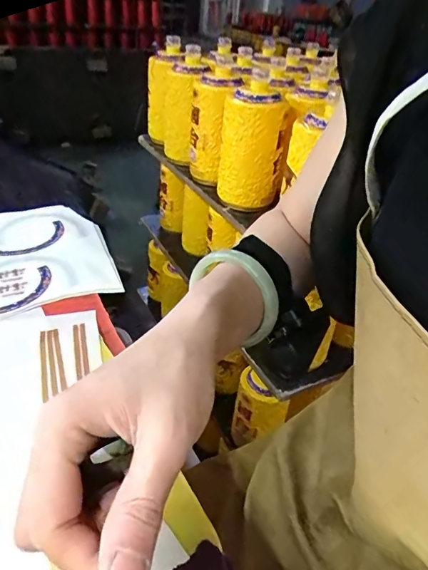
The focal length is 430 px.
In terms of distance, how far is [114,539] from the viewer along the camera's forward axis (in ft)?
0.543

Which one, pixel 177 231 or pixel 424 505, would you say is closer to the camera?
pixel 424 505

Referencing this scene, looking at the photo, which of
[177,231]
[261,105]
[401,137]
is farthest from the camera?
[177,231]

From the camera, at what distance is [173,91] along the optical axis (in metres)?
0.758

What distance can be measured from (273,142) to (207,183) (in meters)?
0.174

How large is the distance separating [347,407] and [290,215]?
0.608 feet

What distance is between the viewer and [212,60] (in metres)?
0.921

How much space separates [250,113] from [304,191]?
25.8cm

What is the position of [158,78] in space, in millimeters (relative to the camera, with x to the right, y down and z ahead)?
(-113, -424, 890)

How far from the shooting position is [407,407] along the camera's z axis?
0.179 meters

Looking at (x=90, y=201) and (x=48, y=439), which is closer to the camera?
(x=48, y=439)

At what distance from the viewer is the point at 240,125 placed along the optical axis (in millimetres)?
597

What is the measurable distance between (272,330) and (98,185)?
2.158m

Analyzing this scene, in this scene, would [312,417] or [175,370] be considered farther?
[312,417]

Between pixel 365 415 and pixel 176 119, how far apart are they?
27.06 inches

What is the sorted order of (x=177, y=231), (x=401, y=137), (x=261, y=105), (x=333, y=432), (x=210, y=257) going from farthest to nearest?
(x=177, y=231) → (x=261, y=105) → (x=333, y=432) → (x=210, y=257) → (x=401, y=137)

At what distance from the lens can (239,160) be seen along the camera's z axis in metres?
0.617

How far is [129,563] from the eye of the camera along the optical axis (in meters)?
0.161

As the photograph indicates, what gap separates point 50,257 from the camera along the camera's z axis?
51.5cm

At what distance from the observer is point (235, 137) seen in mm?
606

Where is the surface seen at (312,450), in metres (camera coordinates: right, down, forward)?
(0.088, 0.148, 0.387)

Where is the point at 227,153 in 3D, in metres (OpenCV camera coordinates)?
(0.019, -0.190, 0.628)

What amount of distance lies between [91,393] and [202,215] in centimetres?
78.2
